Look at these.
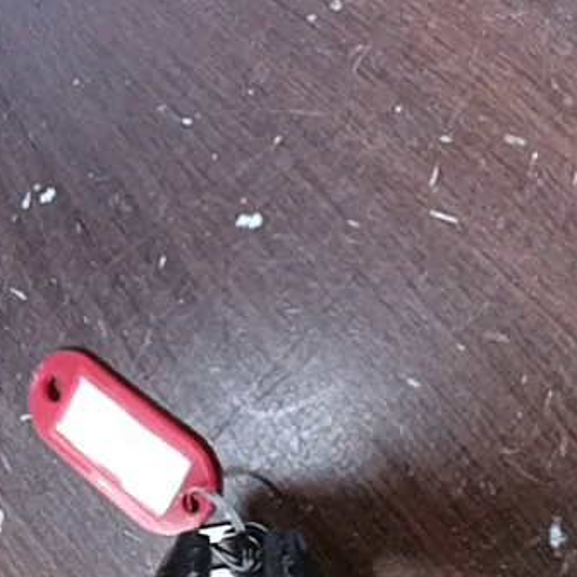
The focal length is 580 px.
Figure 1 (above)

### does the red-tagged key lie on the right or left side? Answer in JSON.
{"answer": "left"}

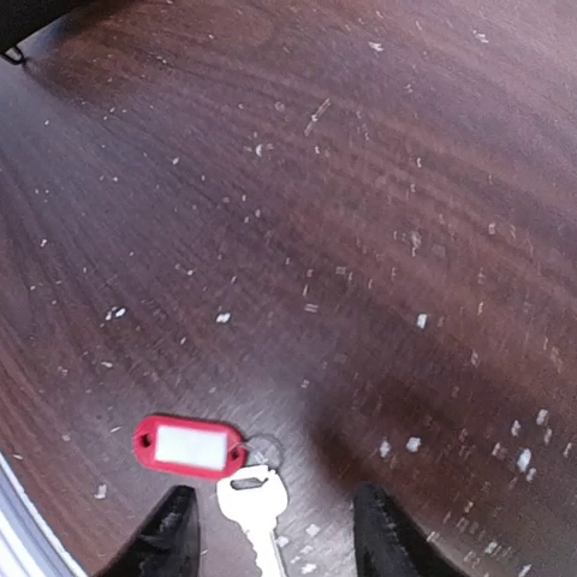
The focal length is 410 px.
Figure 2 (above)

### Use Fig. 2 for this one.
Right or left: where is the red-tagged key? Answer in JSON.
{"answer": "left"}

